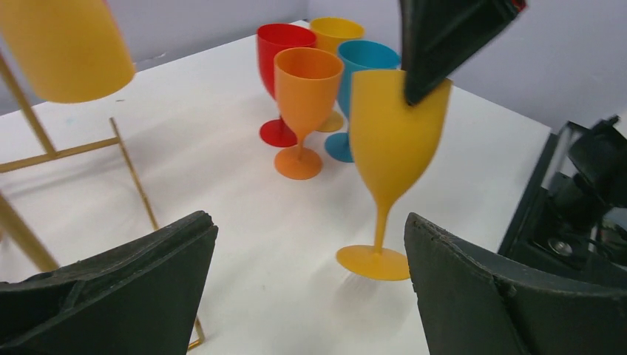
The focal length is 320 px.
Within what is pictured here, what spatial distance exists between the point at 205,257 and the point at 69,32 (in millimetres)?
231

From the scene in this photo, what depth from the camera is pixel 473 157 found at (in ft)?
1.863

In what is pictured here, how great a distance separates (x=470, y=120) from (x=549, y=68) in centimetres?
19.6

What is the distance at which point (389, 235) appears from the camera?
426 millimetres

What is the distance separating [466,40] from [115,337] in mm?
246

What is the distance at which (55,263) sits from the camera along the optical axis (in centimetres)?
21.7

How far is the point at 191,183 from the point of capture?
0.449m

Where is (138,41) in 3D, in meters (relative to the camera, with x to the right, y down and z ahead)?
(-0.354, -0.277, 0.627)

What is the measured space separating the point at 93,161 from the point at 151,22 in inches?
13.21

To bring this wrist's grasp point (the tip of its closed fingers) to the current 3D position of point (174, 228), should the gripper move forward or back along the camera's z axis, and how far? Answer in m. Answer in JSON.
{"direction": "back", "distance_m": 0.033}

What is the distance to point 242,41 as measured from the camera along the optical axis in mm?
778

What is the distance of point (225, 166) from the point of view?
18.83 inches

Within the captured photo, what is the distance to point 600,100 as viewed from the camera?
62.9cm

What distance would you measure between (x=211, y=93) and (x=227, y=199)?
0.268m

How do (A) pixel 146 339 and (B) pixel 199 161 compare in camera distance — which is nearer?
(A) pixel 146 339

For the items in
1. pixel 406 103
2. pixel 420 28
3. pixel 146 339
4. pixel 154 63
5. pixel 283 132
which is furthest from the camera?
pixel 154 63

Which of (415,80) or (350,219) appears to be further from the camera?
(350,219)

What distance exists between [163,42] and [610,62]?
87.4cm

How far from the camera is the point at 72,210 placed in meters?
0.394

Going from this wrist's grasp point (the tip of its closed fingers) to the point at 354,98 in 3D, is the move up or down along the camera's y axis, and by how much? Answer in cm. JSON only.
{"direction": "up", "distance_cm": 8.3}

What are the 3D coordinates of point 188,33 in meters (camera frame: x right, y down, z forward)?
(-0.285, -0.326, 0.703)

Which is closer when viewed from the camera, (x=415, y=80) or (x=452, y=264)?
(x=452, y=264)

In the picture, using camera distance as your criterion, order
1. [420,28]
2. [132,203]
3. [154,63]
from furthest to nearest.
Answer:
[154,63] → [132,203] → [420,28]

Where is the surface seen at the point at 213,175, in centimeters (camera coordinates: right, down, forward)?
(-15.1, -0.8, 46.2)

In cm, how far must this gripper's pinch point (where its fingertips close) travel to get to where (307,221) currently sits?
27.9

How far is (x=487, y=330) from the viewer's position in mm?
75

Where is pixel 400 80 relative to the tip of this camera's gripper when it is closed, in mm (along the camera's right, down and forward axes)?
(65, -90, 85)
